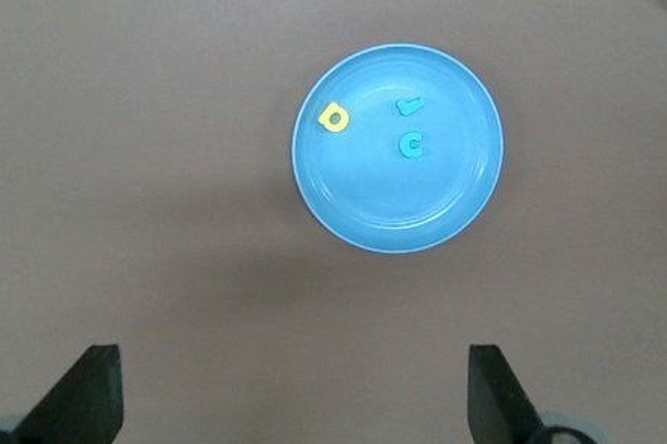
<question>Operator question: is the blue plate @ (397, 140) on the right of the gripper?</question>
<answer>yes</answer>
<question>By how much should the gripper move forward to bring its tips level with the blue plate @ (397, 140) in inches? Tell me briefly.</question>
<answer>15.8 in from the fingertips.</answer>
<question>From the wrist camera's point of view, how high or low is the blue plate @ (397, 140) relative to the gripper's aim in inches? Tell me briefly.</question>
<answer>The blue plate @ (397, 140) is 0.9 in up.</answer>
